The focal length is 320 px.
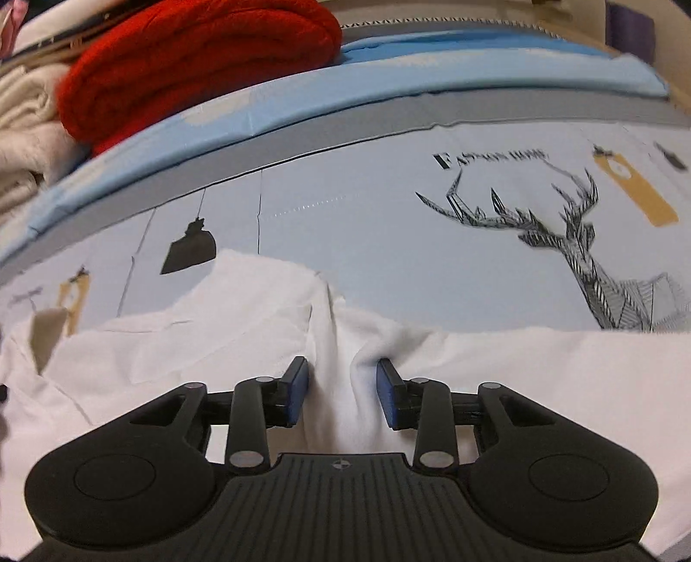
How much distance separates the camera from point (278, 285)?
186mm

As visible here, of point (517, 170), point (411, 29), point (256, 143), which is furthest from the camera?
point (411, 29)

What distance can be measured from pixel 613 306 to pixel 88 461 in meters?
0.263

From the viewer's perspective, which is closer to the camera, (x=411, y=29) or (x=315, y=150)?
(x=315, y=150)

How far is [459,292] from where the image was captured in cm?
19.2

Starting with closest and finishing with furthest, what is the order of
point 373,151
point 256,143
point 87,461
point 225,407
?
point 87,461 → point 225,407 → point 373,151 → point 256,143

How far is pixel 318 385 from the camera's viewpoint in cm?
13.6

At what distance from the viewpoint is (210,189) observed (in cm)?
31.8

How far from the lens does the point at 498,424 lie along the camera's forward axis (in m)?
0.066

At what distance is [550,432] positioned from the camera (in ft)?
0.189

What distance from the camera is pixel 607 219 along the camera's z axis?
0.662ft

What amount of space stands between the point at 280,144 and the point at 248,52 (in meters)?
0.273

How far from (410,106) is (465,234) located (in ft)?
0.755

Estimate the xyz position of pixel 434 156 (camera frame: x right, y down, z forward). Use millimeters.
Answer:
(88, -125, 280)

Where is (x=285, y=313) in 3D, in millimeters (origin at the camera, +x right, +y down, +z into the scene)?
(-30, 13, 171)

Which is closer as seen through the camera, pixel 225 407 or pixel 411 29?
pixel 225 407

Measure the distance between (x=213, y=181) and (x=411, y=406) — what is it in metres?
0.324

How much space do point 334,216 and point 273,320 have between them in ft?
0.375

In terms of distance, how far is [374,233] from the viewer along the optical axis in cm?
23.4

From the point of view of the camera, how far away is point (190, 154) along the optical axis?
38.1 centimetres

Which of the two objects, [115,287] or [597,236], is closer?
[597,236]

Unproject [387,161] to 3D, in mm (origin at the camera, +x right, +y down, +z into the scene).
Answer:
(43, -120, 286)

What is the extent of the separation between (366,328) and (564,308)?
13.1 centimetres
